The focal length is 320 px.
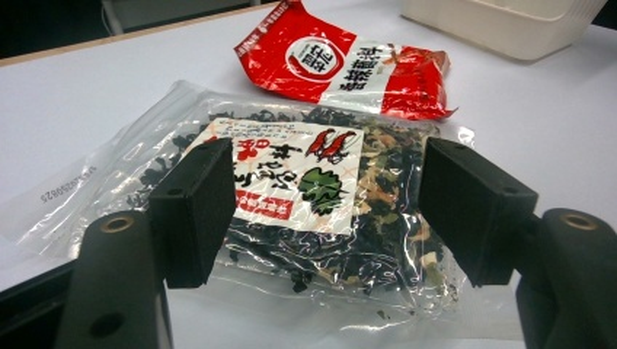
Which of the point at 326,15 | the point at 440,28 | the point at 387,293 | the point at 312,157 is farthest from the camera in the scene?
the point at 326,15

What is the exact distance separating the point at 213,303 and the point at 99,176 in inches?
4.91

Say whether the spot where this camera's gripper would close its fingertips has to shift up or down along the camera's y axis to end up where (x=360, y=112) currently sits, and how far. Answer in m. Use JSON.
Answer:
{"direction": "up", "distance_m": 0.050}

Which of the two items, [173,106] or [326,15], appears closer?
[173,106]

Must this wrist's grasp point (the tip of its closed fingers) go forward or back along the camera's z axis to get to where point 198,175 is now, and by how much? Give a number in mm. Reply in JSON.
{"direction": "back", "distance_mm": 26}

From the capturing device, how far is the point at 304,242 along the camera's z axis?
16.7 cm

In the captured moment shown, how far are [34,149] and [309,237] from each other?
0.233 m

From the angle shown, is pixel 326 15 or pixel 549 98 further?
pixel 326 15

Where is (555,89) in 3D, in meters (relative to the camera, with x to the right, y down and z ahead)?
(0.264, -0.092, 0.336)

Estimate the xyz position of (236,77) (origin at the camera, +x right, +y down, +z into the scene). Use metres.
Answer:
(-0.076, -0.103, 0.334)

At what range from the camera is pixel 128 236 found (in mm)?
69

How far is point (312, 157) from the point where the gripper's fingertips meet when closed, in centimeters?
10.4

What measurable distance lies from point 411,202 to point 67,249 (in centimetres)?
19.8

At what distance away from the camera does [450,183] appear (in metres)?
0.092

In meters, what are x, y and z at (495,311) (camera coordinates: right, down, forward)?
(0.099, 0.072, 0.165)

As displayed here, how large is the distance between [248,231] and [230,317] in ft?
0.143

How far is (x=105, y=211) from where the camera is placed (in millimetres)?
185

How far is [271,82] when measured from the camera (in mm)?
307

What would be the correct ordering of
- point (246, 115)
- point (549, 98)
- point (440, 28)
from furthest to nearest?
point (440, 28), point (549, 98), point (246, 115)

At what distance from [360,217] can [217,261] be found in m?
0.080

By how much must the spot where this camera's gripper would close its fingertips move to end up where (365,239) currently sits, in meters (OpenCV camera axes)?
(0.026, 0.039, 0.060)

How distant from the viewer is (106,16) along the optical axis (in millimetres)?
1444

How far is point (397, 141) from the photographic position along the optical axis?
9.05 inches

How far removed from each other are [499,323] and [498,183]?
123 millimetres

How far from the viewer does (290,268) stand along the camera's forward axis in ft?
0.522

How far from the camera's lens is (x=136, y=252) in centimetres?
6.4
